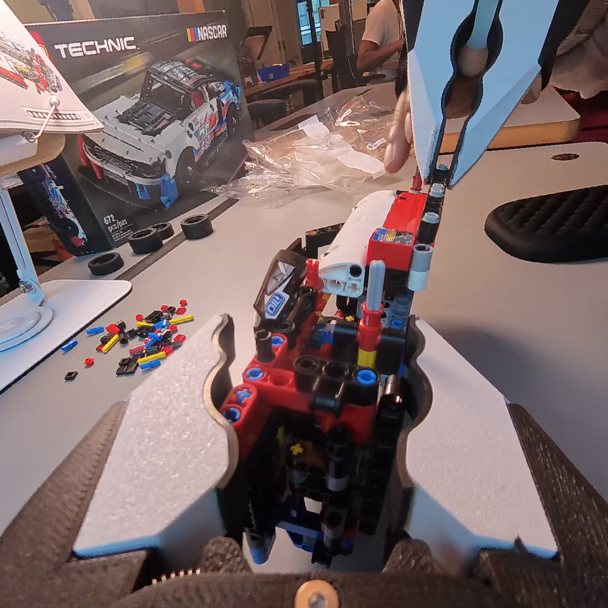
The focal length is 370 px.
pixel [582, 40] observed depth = 27.4 cm
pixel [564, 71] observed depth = 29.3 cm
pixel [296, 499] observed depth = 11.9 cm
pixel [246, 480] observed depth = 10.0 cm
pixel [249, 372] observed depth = 10.6 cm
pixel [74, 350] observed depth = 36.1 cm
